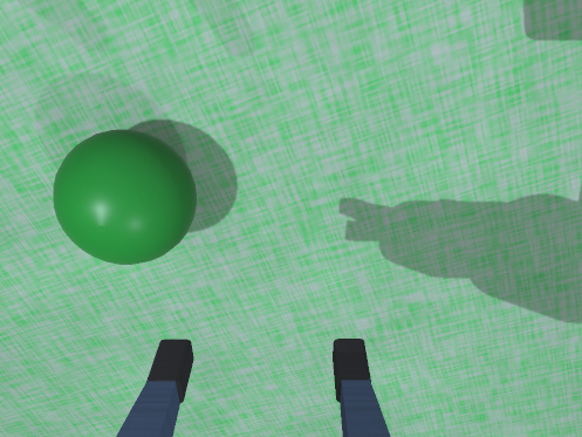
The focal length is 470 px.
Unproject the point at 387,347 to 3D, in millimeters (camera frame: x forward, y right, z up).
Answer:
(315, 66, -88)

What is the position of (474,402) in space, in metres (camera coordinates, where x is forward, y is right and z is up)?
(0.334, 0.135, -0.135)

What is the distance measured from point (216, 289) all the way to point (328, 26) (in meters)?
0.170

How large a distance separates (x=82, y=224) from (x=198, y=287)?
10.7cm

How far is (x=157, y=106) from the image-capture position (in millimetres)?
249

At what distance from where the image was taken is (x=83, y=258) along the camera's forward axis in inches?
11.59

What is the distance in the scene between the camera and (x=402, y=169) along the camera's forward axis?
0.257 meters

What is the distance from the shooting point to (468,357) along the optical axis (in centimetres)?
31.6

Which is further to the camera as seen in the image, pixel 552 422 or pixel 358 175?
pixel 552 422

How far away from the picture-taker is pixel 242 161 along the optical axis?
0.853ft

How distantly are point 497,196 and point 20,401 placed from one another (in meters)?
0.369

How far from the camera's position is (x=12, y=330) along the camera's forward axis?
0.325 meters

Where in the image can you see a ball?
(124, 197)

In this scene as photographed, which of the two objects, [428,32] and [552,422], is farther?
[552,422]

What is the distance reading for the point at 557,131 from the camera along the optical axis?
0.799 feet

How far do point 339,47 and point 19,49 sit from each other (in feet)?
0.522

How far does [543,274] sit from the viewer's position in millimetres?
283
